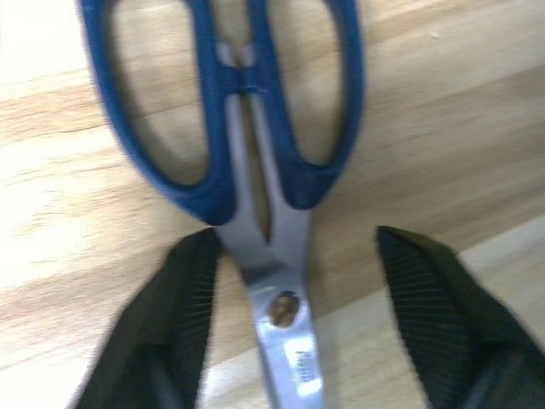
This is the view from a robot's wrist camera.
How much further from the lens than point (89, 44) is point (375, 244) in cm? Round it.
3 centimetres.
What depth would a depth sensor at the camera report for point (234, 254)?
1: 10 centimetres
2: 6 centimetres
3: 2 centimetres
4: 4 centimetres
1: 10 centimetres
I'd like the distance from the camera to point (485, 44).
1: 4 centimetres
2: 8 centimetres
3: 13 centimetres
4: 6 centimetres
3: 13 centimetres
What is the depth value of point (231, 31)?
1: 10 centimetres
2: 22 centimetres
1: 10 centimetres
